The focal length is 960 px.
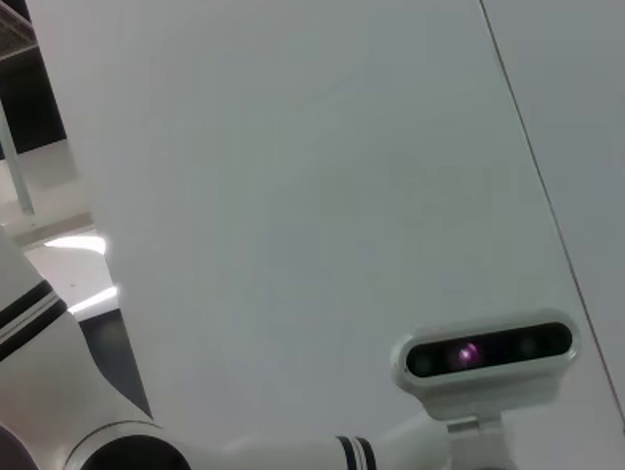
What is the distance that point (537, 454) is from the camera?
81.3cm

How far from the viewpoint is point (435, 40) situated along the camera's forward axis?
859 mm

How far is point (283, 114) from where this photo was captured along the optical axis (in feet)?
2.882

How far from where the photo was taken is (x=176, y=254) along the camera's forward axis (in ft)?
2.897

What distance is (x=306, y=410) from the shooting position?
84.8 centimetres

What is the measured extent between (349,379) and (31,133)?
3.055m

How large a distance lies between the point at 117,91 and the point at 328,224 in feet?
0.757

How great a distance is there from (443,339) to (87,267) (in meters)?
2.969

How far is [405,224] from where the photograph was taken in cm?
84.9

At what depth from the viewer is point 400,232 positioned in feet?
2.785

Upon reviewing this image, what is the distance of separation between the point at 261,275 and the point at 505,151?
24.3 centimetres

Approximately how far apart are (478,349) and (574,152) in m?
0.404

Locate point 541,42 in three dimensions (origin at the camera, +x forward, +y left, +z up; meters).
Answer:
(0.841, -0.201, 0.170)

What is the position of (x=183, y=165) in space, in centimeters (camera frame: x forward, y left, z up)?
(89.0, 11.6, 6.3)

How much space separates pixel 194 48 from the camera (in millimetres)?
899

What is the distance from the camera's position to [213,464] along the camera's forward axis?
503 millimetres

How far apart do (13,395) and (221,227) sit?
0.400m

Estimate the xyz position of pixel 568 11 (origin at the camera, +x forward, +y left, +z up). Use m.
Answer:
(0.838, -0.224, 0.196)
